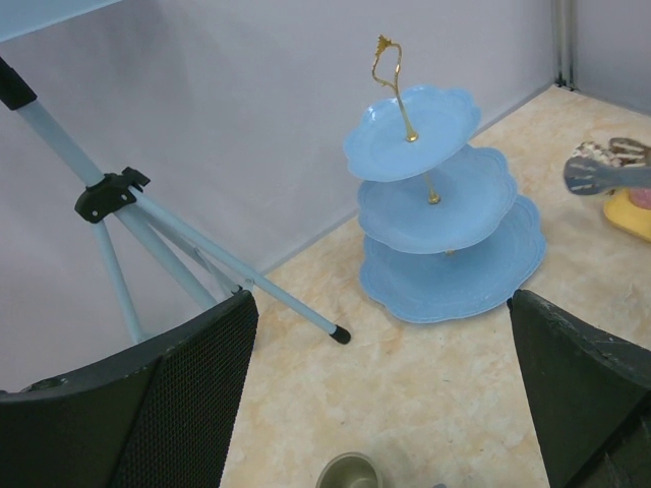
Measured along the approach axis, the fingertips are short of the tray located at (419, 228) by 0.28 m.
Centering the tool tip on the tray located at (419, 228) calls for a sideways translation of 0.04 m to the right.
